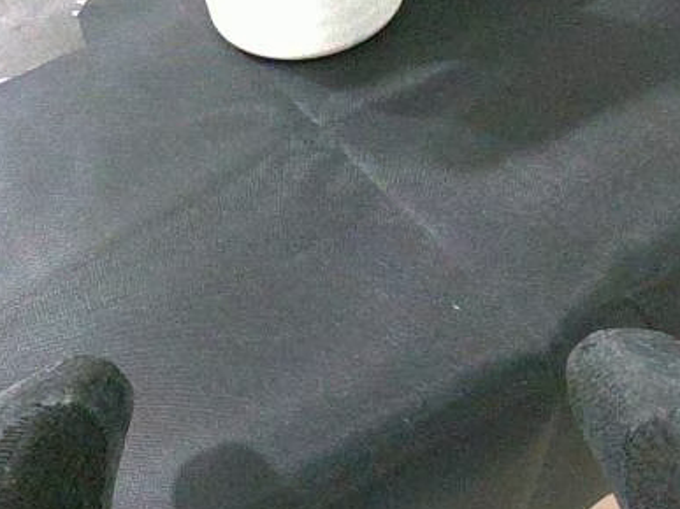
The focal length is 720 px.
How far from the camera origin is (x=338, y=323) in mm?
163

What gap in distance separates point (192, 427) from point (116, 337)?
0.102ft

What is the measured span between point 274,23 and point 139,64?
51mm

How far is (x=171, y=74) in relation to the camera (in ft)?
0.728

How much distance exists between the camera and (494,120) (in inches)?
7.70

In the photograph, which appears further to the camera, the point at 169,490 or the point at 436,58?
the point at 436,58

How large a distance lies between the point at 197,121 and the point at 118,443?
132 millimetres

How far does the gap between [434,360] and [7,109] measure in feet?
0.514

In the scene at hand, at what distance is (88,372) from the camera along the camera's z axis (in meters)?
0.089

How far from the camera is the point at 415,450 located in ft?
0.492

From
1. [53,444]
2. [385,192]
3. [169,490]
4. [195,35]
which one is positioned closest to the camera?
[53,444]

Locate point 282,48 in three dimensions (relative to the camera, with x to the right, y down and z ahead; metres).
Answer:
(-0.017, -0.060, 0.210)

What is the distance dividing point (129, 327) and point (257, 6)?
96 mm

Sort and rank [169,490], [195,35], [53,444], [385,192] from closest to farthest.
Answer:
1. [53,444]
2. [169,490]
3. [385,192]
4. [195,35]

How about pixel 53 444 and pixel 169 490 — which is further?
pixel 169 490

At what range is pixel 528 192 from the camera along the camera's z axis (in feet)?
0.591

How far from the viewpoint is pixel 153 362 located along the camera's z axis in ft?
0.526

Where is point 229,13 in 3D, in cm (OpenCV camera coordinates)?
(-3.2, -6.9, 20.6)

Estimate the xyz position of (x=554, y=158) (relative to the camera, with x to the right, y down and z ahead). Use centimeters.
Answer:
(5.5, -2.4, 18.6)

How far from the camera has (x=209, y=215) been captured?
0.609 feet

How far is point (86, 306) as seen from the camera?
0.172 m

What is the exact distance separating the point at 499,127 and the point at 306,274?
68 millimetres

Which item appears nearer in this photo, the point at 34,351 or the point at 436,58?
the point at 34,351
